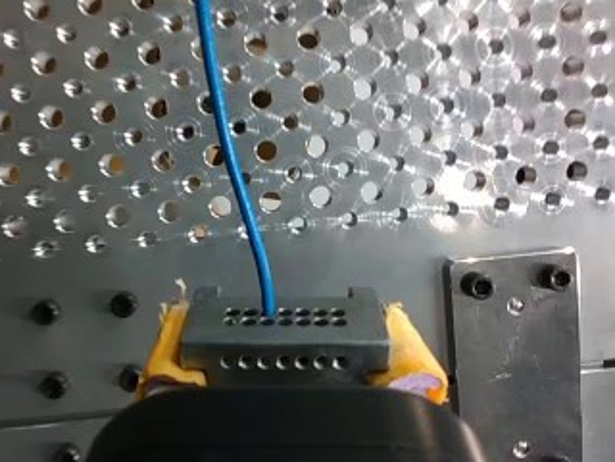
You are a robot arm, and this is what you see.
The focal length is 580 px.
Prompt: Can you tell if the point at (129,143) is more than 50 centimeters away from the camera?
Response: no

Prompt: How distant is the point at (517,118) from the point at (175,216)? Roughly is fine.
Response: 14 centimeters or so.

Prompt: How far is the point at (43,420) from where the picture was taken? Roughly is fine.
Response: The depth is 23 centimeters.

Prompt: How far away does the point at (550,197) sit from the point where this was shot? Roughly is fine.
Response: The camera is 23 centimeters from the point at (550,197).

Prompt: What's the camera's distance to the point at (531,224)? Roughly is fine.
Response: Around 24 centimeters.

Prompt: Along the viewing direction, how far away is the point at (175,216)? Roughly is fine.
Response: Around 23 centimeters.

